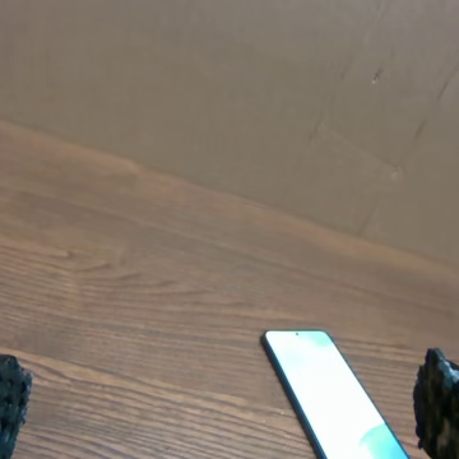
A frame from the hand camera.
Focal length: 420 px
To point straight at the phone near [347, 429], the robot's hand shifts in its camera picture down.
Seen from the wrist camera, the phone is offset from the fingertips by 9.4 cm to the right.
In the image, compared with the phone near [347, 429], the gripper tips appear higher.
